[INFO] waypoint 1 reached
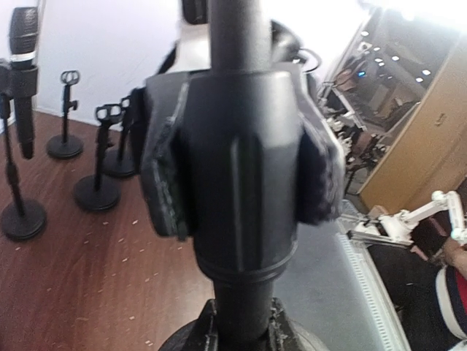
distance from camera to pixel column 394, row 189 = 8 feet
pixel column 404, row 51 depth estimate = 9 feet
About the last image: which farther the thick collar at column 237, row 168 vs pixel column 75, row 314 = Pixel column 75, row 314
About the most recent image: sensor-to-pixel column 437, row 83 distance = 7 feet
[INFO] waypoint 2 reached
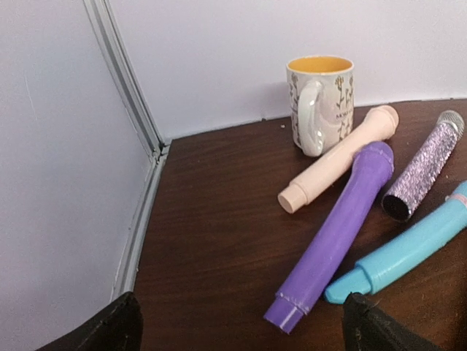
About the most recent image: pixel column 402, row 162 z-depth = 1 foot
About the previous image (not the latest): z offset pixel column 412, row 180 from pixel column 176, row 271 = 6 feet
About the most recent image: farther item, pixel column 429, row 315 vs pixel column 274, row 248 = Pixel column 274, row 248
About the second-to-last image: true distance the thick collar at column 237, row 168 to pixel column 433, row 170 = 9 feet
